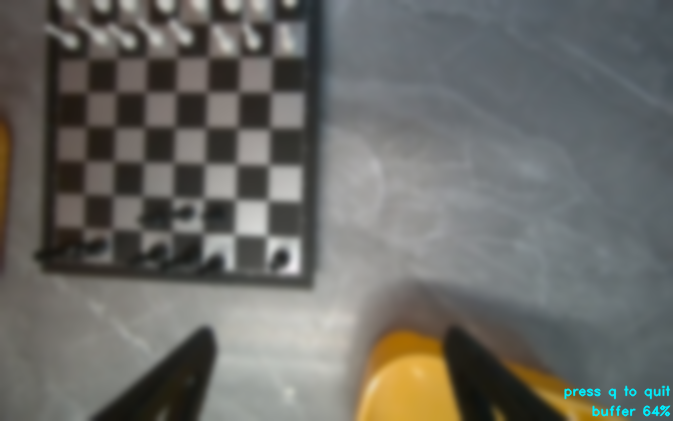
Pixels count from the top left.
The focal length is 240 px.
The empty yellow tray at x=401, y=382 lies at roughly 25.9 cm from the camera.
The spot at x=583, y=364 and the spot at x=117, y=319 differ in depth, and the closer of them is the spot at x=583, y=364.
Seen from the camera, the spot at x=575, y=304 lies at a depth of 25.0 cm.
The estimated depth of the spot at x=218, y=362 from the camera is 27.8 cm.
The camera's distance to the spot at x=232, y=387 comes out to 27.7 cm.
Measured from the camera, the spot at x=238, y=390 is 27.7 cm away.
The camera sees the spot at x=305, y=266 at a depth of 25.0 cm.
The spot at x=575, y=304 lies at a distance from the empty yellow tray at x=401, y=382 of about 20.0 cm.
